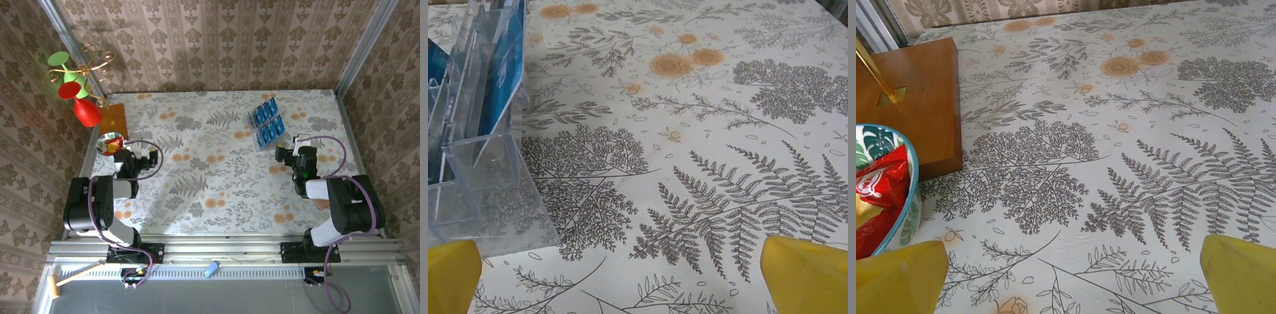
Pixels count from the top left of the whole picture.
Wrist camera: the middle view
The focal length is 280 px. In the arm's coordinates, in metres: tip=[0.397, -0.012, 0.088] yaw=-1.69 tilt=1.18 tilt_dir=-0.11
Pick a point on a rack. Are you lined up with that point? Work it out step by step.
Rack: at (470, 181)
Going straight down, the gripper lands at: (624, 306)
Error right in the picture ≈ -0.061 m
Error up in the picture ≈ 0.029 m
Picture right, in the arm's axes = (cos(yaw), sin(yaw)) = (cos(-1.69), sin(-1.69)) = (-0.119, -0.993)
Picture up, in the arm's axes = (-sin(yaw), cos(yaw)) = (0.993, -0.119)
Move = error right * picture right + error up * picture up = -0.061 * (-0.119, -0.993) + 0.029 * (0.993, -0.119) = (0.036, 0.057) m
New position = tip + move = (0.397, -0.012) + (0.036, 0.057) = (0.433, 0.045) m
Length of the move = sqrt(0.036^2 + 0.057^2) = 0.067 m
Lined up (within 0.02 m)? 0.067 >= 0.02, so no
